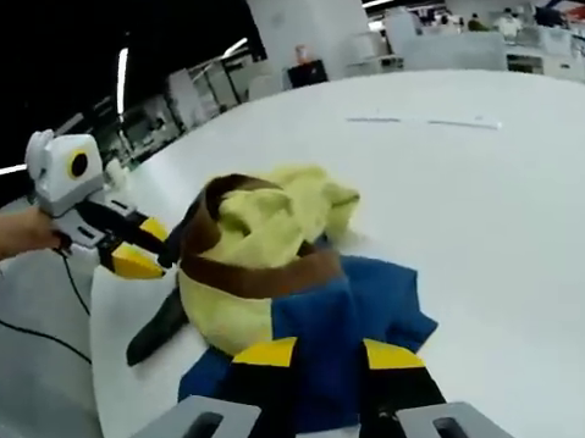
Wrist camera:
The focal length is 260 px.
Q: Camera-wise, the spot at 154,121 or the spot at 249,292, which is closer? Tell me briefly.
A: The spot at 249,292, by the look of it.
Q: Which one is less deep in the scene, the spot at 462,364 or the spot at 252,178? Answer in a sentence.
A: The spot at 462,364 is nearer.
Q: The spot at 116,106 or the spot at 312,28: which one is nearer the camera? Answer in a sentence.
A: Pretty sure it's the spot at 312,28.
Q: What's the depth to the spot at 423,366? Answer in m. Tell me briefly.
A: Maybe 0.076m.
